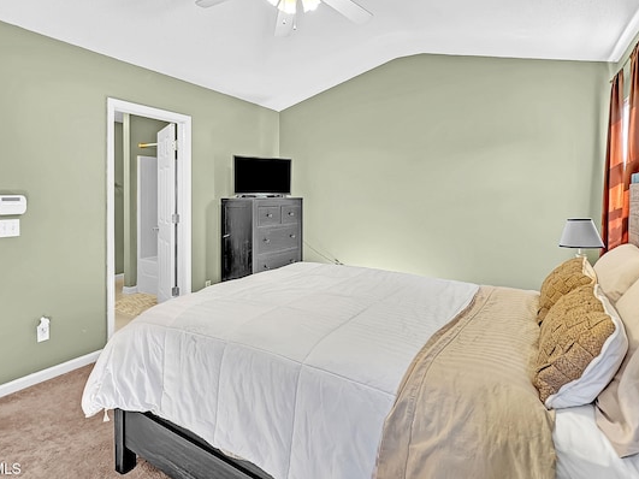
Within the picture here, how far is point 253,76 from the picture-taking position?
393 centimetres

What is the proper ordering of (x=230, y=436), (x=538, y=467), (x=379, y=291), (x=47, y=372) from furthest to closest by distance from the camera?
(x=47, y=372) > (x=379, y=291) > (x=230, y=436) > (x=538, y=467)

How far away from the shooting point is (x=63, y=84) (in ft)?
9.15

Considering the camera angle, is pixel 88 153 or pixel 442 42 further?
pixel 442 42

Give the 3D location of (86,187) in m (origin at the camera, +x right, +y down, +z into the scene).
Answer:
(-1.78, -0.40, 2.98)

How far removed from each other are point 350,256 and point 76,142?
2.95m

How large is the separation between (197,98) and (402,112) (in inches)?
84.7

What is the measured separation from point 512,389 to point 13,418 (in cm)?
269

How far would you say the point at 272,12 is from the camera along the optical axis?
9.87 ft

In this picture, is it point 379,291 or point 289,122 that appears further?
point 289,122

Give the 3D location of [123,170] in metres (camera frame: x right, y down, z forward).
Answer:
(-2.63, -0.93, 5.26)

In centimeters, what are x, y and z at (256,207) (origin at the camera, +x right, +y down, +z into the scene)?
(-65, -33, 407)

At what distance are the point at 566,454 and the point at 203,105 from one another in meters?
3.96

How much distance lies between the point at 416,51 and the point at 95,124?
3030 millimetres

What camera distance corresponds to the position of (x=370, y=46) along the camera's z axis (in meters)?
3.77

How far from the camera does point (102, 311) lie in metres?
3.17

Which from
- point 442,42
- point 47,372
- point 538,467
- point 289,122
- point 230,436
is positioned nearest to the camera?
point 538,467

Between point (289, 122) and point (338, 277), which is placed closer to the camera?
point (338, 277)

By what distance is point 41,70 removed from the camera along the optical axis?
8.73 feet

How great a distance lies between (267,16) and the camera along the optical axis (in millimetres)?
3043

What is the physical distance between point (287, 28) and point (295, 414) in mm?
2255

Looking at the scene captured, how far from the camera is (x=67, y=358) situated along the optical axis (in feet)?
9.68

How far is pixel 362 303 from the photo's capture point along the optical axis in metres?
2.03
